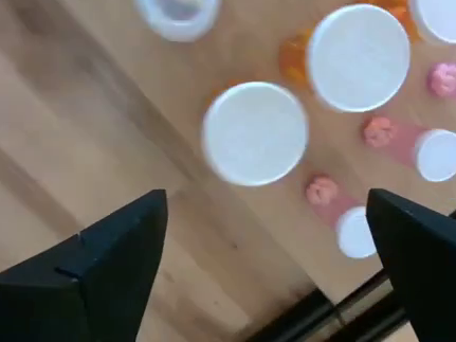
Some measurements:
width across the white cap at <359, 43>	5 centimeters.
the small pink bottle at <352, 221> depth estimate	18 centimeters.
